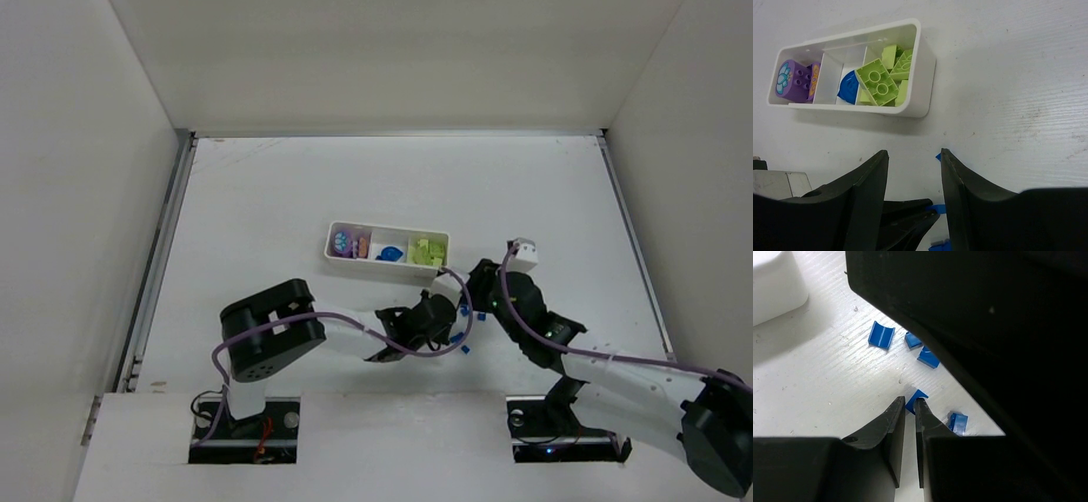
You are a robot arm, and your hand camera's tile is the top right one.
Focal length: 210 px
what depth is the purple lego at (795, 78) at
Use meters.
Maybe 0.309 m.
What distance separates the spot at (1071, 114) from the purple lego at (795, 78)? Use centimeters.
My estimate is 35.3 cm.
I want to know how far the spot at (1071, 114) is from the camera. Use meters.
0.181 m, roughly.
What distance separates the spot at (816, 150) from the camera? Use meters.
About 0.337 m from the camera.
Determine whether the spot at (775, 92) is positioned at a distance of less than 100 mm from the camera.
No.
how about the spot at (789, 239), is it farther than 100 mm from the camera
No.
